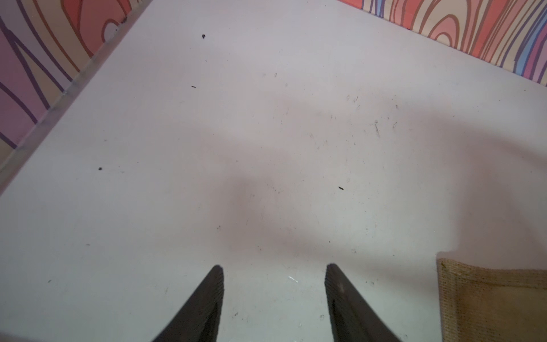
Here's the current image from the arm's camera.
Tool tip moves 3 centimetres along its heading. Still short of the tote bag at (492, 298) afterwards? yes
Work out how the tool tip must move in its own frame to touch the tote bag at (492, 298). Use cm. The fingertips will meet the tote bag at (492, 298) after a gripper-frame move of 20.7 centimetres to the right, 9.4 centimetres down and 4.7 centimetres forward.
